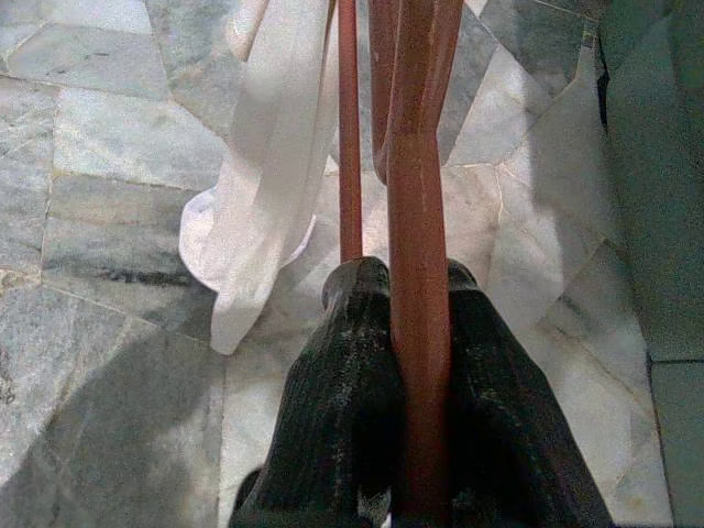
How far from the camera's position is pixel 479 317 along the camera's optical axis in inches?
2.65

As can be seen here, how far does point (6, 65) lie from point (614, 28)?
1.061 m

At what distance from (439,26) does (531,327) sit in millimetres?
773

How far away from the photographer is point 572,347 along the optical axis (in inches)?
30.30

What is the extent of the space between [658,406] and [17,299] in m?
0.994

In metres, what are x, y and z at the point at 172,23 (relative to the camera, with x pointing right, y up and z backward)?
(-0.327, 0.426, -0.791)

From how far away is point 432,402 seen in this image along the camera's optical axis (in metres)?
0.062

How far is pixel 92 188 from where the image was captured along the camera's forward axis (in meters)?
0.684

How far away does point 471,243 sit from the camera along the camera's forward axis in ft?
2.546

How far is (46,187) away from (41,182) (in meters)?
0.013

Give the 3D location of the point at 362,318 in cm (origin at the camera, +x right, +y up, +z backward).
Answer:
(0.1, -0.8, -6.6)

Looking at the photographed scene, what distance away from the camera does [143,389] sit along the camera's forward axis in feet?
2.021

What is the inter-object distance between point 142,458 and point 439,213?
2.168 ft

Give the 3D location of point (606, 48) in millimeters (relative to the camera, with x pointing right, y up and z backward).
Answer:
(477, 404, -842)

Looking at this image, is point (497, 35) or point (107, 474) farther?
point (497, 35)

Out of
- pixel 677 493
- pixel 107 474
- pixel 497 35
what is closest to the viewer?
pixel 107 474

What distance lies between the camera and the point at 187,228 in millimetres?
666

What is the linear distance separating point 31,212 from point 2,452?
33.0cm

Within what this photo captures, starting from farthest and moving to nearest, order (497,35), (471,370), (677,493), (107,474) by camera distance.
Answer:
(497,35)
(677,493)
(107,474)
(471,370)

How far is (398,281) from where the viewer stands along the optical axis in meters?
0.066

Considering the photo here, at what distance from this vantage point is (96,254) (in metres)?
0.656

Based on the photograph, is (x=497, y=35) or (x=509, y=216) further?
(x=497, y=35)

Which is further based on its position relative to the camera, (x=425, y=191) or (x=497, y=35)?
(x=497, y=35)
